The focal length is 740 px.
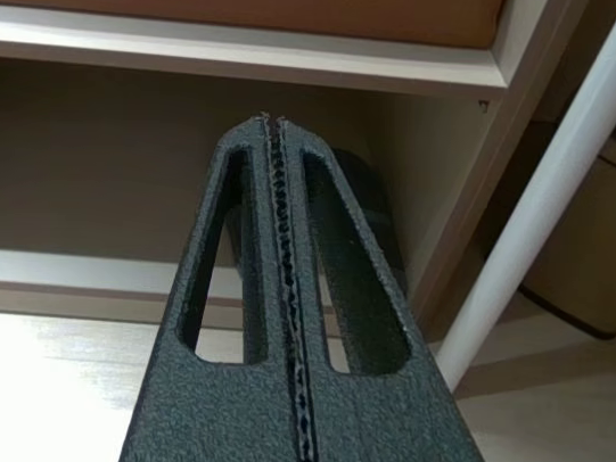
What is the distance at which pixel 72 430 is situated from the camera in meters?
0.822

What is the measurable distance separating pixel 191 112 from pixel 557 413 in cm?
64.8

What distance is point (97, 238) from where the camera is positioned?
3.089 ft

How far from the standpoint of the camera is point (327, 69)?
2.180 feet

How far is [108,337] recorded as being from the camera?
35.74 inches

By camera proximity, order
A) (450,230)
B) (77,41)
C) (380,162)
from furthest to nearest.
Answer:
(380,162) → (450,230) → (77,41)

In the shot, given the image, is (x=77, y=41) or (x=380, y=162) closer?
(x=77, y=41)

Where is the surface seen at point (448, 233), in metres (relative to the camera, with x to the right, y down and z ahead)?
(0.148, 0.002, 0.839)

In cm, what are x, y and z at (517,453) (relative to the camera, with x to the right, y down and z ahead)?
(23.6, 25.6, 91.4)

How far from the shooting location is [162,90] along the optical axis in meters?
1.148

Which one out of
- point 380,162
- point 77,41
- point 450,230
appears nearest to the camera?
point 77,41

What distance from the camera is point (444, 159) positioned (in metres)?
0.839

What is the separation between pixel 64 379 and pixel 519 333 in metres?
0.590

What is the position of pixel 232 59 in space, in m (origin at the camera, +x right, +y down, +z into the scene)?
(-0.068, -0.153, 0.648)

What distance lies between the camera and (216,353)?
0.943 m

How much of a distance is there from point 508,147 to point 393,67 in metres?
0.146

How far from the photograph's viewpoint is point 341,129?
45.74 inches

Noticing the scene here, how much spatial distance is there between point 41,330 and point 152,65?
0.418 meters

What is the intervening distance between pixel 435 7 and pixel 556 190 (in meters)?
0.196

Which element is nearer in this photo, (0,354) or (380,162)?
(0,354)

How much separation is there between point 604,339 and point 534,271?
12.4cm

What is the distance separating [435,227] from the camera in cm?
85.4

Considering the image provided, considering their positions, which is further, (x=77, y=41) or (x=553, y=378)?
(x=553, y=378)
